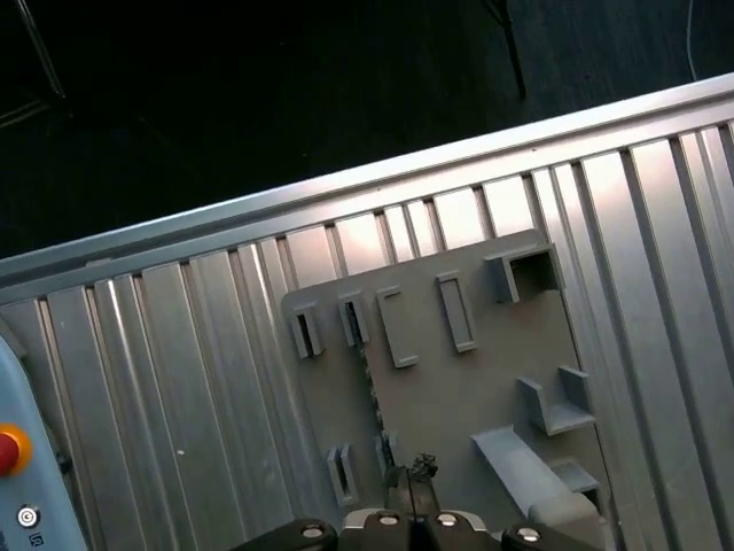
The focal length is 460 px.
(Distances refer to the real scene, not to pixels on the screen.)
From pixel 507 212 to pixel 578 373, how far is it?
12.9 centimetres

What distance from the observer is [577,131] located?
0.352m

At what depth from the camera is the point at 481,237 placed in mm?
353

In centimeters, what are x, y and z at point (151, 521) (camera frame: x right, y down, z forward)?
(-16.8, 18.9, 35.4)

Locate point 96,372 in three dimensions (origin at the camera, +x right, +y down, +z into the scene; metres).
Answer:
(-0.211, 0.072, 0.355)

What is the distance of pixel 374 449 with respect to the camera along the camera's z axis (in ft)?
1.138

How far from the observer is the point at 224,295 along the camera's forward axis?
13.97 inches

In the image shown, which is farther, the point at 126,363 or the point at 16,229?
the point at 16,229

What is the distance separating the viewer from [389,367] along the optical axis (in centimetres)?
34.6

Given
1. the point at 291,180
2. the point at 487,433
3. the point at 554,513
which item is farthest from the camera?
the point at 291,180

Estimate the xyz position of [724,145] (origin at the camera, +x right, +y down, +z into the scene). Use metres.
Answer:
(0.283, -0.107, 0.354)

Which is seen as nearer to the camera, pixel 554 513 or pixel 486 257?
pixel 554 513

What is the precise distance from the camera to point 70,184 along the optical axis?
115.3 centimetres

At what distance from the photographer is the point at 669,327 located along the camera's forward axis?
35.2 cm

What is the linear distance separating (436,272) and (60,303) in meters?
0.296

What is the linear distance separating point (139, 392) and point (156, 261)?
0.340 feet

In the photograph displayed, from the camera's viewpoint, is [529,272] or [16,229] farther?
[16,229]

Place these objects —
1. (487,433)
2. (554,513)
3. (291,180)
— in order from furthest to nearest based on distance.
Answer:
(291,180), (487,433), (554,513)

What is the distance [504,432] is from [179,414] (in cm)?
25.1

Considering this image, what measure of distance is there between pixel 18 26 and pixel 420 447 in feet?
4.740

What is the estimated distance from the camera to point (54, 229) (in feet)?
3.781

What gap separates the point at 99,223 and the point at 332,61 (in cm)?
72.0

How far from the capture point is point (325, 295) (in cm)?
34.8
